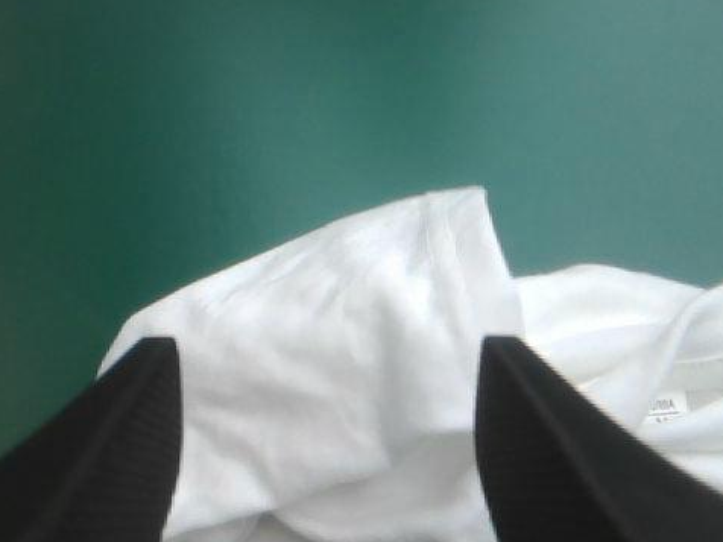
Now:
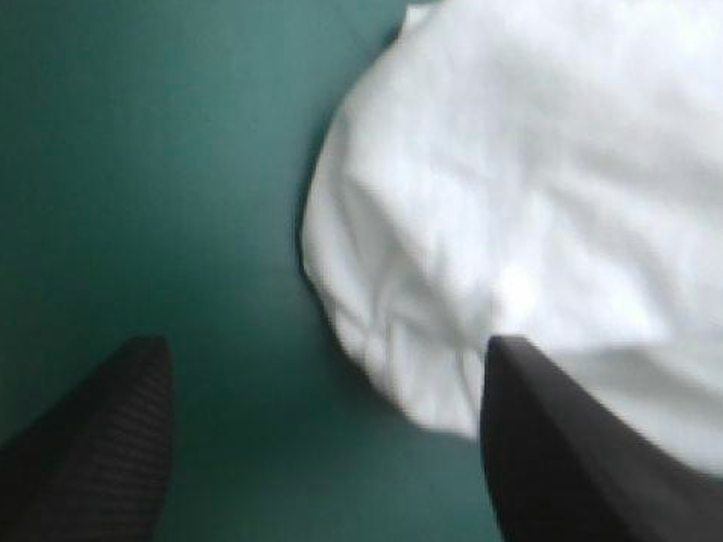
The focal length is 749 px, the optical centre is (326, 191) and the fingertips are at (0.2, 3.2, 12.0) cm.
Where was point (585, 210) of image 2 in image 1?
[212, 431]
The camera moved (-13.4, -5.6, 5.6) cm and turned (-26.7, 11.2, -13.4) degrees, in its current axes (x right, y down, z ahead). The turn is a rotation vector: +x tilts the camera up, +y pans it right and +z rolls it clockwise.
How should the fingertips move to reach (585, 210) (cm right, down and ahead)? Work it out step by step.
Same point in image 1: (212, 431)
Lens distortion: small
With the camera's turn undone = (212, 431) rotated by (26.7, -11.2, 13.4) degrees = (47, 27)
Parallax in x = 47 - 585 = -538 px
Pixels from centre = 47 - 326 = -279 px
Depth = (focal length · move right - pixels from centre · move ahead) / parallax = (749 · (-13.4) - (-279) · 5.6) / (-538) = (-10036.6 - (-1562.4)) / (-538) = -8474.2 / (-538) = 15.8 cm
Right of the camera = (x - centre x) · depth / focal length = (585 - 326) · 15.8 / 749 = 5.5 cm
Down from the camera = (y - centre y) · depth / focal length = (210 - 191) · 15.8 / 749 = 0.4 cm
Offset = (right, down, depth) - fingertips = (5.5, 0.4, 15.8) - (0.2, 3.2, 12.0) = (5.3, -2.8, 3.8) cm
Would closing now pinch that exact spot? no
